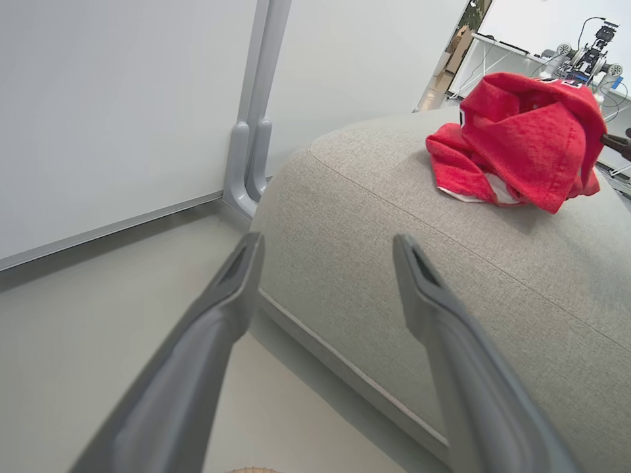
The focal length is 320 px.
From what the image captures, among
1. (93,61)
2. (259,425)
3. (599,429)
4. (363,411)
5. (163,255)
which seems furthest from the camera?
(163,255)

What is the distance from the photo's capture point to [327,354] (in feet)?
1.484

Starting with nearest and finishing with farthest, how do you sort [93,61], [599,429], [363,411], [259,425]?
1. [599,429]
2. [93,61]
3. [259,425]
4. [363,411]

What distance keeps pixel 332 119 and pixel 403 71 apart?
392mm

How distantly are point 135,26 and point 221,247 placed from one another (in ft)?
1.358

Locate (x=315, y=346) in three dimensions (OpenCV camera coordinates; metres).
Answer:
(0.001, 0.156, 0.461)

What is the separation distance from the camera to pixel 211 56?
499 millimetres

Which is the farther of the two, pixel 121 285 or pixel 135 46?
pixel 121 285

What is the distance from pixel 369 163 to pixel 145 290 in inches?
16.82

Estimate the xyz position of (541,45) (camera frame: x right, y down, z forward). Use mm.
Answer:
(2267, -1918, 3030)

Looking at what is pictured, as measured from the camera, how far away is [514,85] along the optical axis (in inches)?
12.49

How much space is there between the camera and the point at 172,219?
703mm

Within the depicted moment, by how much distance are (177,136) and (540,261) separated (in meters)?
0.547

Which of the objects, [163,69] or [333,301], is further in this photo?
[163,69]

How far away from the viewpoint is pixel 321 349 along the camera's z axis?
45.8cm

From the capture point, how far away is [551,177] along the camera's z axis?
0.310 metres

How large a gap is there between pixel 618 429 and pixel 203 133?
67.4 centimetres

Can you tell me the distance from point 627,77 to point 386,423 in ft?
12.634

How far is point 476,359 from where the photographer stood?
6.5cm

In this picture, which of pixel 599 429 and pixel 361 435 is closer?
pixel 599 429

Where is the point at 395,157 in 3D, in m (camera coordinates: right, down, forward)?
(0.101, -0.100, 0.402)

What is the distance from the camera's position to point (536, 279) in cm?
31.0

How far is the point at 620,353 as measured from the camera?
28.2 centimetres
